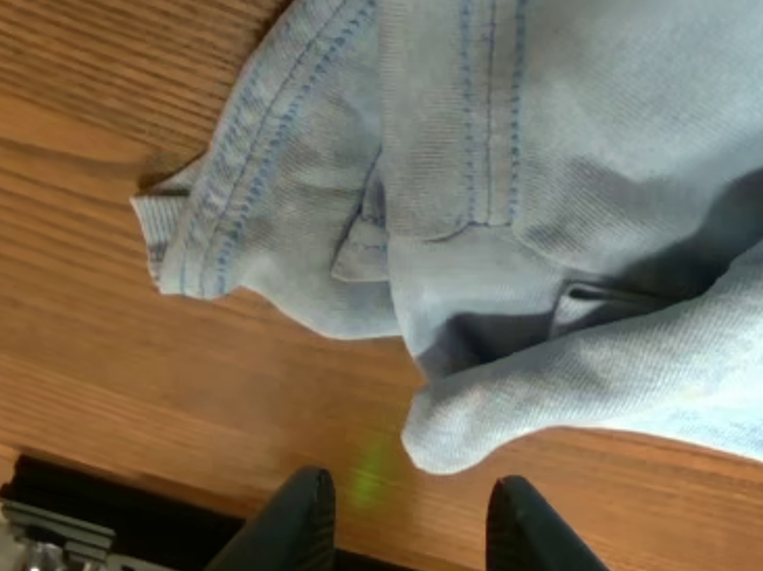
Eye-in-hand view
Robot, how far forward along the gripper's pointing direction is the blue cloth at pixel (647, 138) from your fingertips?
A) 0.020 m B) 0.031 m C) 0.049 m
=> C
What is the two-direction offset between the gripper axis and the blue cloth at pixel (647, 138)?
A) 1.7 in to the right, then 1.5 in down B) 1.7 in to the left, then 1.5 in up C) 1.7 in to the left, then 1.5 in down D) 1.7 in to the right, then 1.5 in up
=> D
